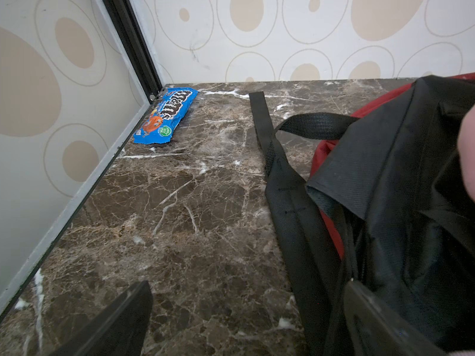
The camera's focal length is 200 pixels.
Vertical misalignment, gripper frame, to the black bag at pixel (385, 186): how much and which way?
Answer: 2.0 cm up.
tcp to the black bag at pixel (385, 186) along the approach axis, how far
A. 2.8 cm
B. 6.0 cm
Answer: B.
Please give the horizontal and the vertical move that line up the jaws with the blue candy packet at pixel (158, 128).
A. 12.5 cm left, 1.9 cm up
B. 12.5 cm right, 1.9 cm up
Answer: A.
